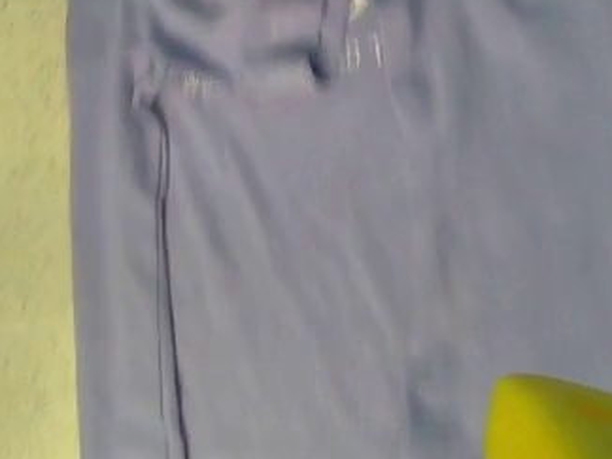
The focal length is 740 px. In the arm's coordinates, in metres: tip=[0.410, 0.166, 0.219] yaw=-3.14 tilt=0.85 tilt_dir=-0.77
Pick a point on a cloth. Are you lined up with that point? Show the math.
Cloth: at (374, 176)
Going straight down, the gripper lands at: (607, 274)
Offset right in the picture: about -0.089 m
Offset up in the picture: about 0.037 m
Picture right, in the arm's axes = (cos(yaw), sin(yaw)) = (cos(-3.14), sin(-3.14)) = (-1.000, -0.002)
Picture up, in the arm's axes = (-sin(yaw), cos(yaw)) = (0.002, -1.000)
Move = offset right * picture right + offset up * picture up = -0.089 * (-1.000, -0.002) + 0.037 * (0.002, -1.000) = (0.089, -0.037) m
New position = tip + move = (0.410, 0.166) + (0.089, -0.037) = (0.499, 0.129) m
Distance to move = sqrt(0.089^2 + (-0.037)^2) = 0.096 m
Lined up (within 0.02 m)? 0.096 >= 0.02, so no
